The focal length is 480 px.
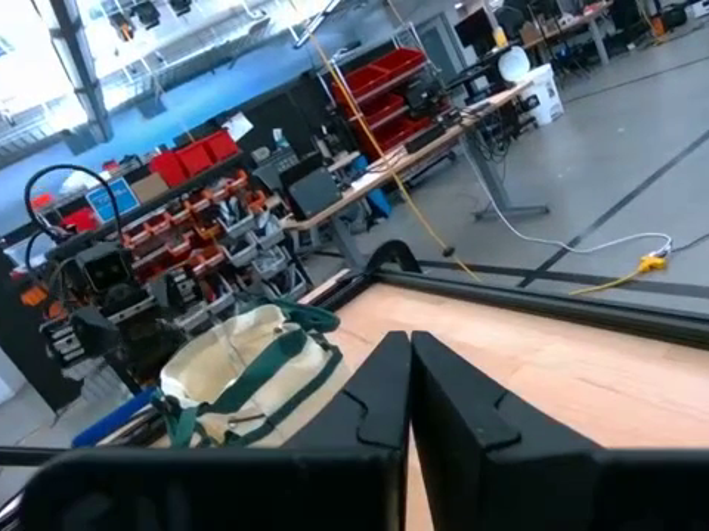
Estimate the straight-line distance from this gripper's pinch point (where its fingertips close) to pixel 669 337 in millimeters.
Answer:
363

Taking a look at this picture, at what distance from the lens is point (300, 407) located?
0.378 meters

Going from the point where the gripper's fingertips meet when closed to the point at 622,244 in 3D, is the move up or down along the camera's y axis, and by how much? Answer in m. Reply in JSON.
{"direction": "up", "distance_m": 0.121}

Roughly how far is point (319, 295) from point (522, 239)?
2.321 m

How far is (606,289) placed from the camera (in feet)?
6.574

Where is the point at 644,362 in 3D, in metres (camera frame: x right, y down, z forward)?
(0.229, 0.076, 0.370)

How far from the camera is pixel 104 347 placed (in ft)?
1.751

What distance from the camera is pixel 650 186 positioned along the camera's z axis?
8.662 ft

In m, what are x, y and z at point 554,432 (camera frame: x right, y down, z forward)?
(0.026, 0.022, 0.060)

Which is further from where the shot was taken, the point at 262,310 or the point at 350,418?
the point at 262,310

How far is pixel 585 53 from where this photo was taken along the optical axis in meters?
5.898

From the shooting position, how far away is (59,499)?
3.6cm

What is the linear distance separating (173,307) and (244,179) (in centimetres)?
188.2

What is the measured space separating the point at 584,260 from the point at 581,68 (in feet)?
15.696

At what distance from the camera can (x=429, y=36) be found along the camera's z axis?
216.70 inches

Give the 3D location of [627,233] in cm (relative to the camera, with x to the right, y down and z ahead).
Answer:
(134.6, -15.6, 232.9)

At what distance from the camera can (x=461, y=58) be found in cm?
541.6

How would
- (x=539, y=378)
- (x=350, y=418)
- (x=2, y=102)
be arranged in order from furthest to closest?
1. (x=2, y=102)
2. (x=539, y=378)
3. (x=350, y=418)

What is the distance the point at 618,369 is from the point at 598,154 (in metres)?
3.696

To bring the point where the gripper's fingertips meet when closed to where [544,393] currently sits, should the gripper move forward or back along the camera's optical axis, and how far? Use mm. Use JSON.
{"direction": "forward", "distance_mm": 287}

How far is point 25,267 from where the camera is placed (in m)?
2.403

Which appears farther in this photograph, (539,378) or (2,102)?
(2,102)

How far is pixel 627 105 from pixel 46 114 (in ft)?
17.182

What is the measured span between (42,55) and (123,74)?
0.931 meters

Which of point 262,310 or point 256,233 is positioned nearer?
point 262,310

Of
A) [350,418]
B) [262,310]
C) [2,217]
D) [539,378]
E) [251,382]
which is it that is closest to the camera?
[350,418]

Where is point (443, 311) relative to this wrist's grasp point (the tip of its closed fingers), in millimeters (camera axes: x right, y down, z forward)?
(105, 41, 509)
